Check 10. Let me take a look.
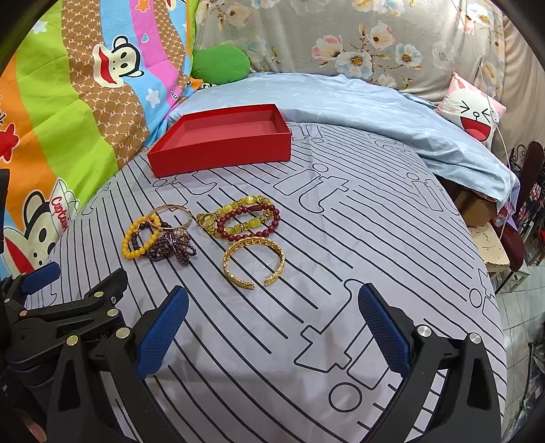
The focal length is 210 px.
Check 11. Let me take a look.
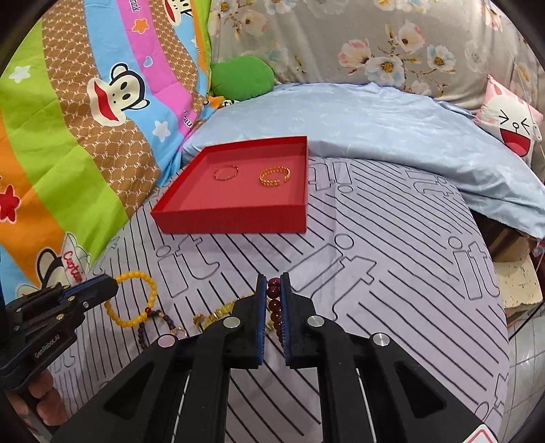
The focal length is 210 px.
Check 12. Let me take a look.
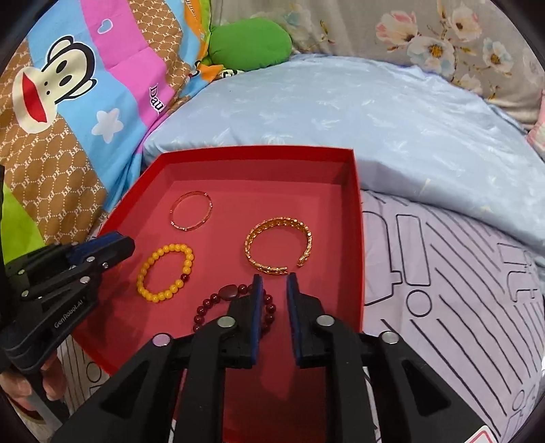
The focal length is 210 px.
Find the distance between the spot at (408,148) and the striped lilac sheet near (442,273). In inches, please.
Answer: 6.3 inches.
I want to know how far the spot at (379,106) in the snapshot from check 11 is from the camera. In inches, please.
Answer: 24.2 inches.
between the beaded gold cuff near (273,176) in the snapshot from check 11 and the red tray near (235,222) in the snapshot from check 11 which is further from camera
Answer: The beaded gold cuff.
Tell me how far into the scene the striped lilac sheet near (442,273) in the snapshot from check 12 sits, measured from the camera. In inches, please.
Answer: 5.6 inches.
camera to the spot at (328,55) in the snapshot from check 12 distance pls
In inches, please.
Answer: 25.9 inches.
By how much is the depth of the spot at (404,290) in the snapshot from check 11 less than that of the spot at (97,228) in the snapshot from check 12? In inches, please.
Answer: 2.1 inches.
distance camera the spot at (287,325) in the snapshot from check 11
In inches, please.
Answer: 2.8 inches.
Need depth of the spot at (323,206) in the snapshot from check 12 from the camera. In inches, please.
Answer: 8.2 inches.
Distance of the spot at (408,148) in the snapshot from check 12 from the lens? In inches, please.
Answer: 8.4 inches.
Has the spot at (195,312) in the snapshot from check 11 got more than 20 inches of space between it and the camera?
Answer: Nope.
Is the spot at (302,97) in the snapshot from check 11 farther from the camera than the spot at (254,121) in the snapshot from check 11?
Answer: Yep.
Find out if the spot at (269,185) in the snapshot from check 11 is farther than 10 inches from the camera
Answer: Yep.
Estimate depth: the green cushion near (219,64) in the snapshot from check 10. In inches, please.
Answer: 32.9 inches.
